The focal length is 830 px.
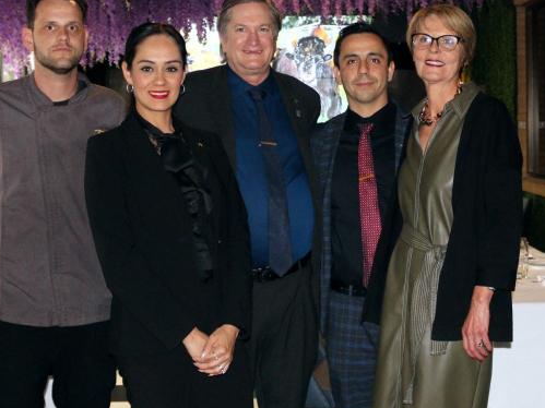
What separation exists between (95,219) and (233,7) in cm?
78

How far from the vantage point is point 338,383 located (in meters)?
2.51

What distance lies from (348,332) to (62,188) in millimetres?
926

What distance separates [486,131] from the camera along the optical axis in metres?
2.17

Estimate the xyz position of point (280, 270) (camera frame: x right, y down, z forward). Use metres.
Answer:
(0.02, 0.19, 2.40)

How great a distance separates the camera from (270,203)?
95.5 inches

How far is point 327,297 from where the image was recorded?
2.51 meters

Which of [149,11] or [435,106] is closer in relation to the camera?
[435,106]

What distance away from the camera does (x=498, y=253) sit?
213 centimetres

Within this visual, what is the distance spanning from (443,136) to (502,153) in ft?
0.53

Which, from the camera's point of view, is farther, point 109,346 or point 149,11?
point 149,11

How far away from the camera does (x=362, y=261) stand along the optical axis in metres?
2.44

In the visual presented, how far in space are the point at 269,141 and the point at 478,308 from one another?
791 mm

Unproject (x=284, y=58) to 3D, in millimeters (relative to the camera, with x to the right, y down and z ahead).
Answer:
(134, -1619, 9157)

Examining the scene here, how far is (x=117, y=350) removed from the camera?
2.23 meters

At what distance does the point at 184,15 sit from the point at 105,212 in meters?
6.70

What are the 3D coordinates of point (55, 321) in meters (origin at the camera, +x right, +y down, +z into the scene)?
(-0.60, 0.32, 2.34)

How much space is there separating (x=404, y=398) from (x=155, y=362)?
2.18 ft

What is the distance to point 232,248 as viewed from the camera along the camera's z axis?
225 centimetres

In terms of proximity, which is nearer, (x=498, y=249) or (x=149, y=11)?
(x=498, y=249)

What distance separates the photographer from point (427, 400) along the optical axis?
7.14 feet
